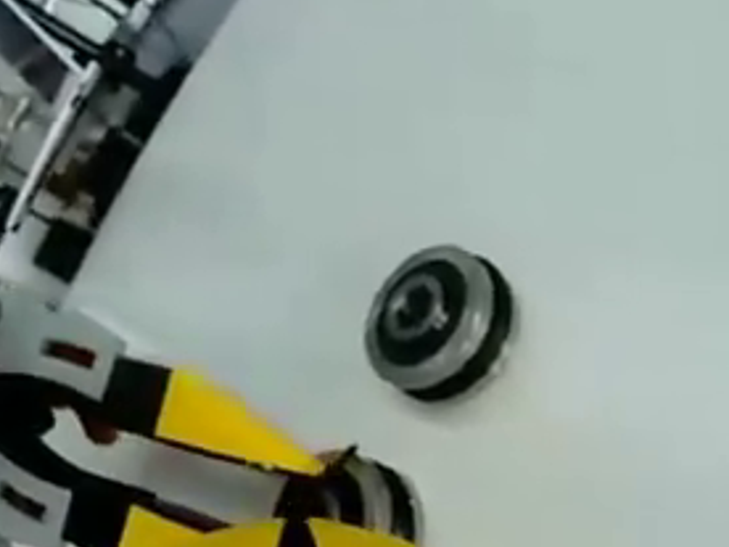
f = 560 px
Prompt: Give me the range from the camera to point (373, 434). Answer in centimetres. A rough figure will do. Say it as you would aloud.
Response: Seventeen centimetres

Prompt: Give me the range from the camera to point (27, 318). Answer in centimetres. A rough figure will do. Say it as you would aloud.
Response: Seventeen centimetres

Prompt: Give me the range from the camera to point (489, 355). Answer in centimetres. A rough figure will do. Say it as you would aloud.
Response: Fourteen centimetres

